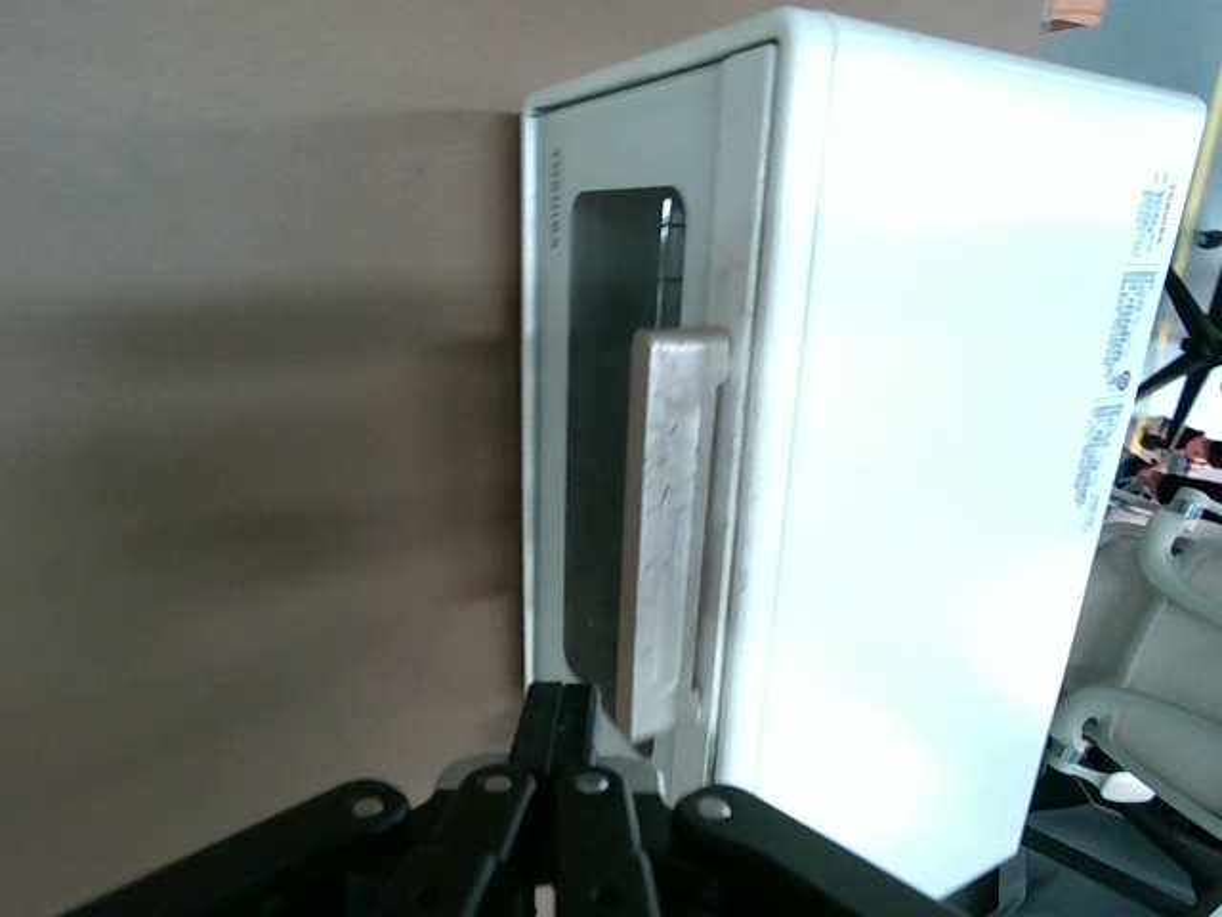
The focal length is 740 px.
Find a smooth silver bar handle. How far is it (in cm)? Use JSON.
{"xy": [680, 363], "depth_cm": 20.7}
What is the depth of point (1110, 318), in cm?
28.0
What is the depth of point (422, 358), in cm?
36.4
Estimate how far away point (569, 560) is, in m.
0.344
